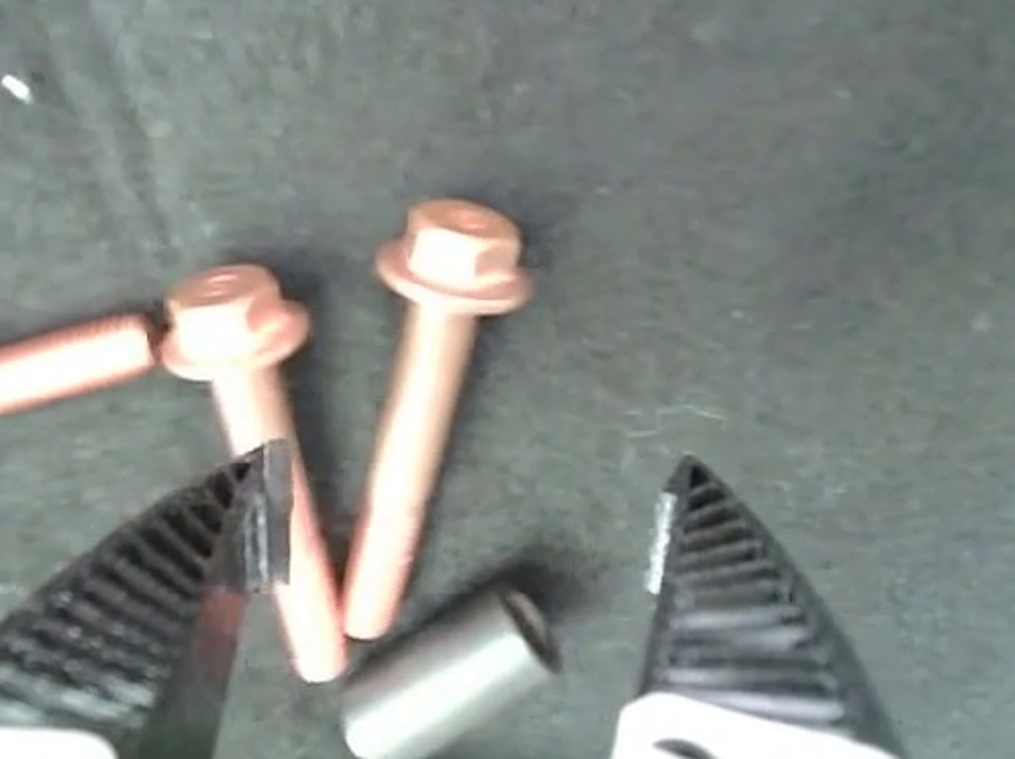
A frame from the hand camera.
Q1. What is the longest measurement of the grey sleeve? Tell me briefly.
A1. Along its longest axis, the grey sleeve measures 4.1 cm.

